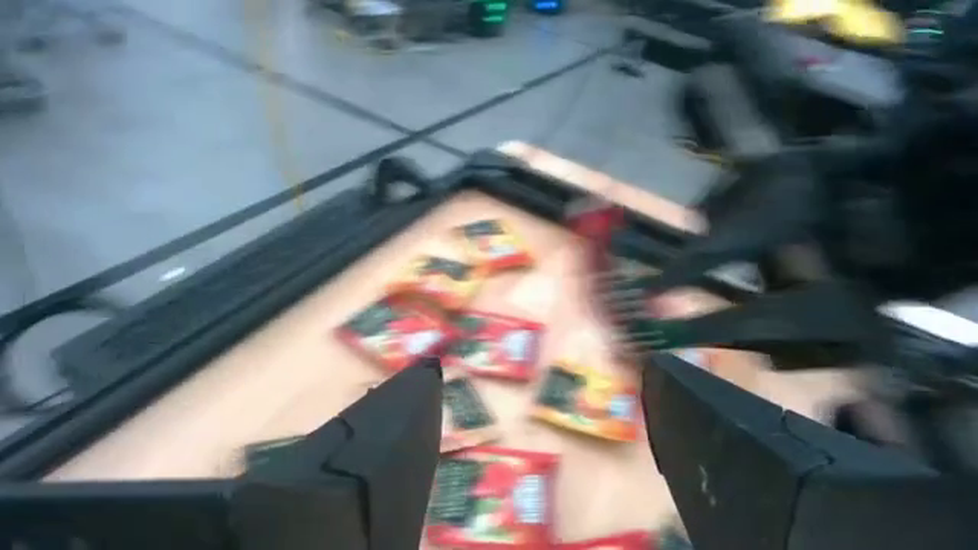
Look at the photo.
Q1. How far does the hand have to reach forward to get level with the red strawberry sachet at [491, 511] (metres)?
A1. Approx. 0.124 m.

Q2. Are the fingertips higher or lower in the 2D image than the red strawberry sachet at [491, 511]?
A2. The fingertips are higher in the 2D image.

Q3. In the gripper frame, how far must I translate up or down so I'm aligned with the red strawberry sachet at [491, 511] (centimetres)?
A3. Move the gripper 16.6 cm down.

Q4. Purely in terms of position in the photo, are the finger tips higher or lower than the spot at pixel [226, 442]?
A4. The finger tips are higher in the photo.

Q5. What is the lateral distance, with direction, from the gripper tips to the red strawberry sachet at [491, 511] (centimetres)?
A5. Should be 1.2 cm left.

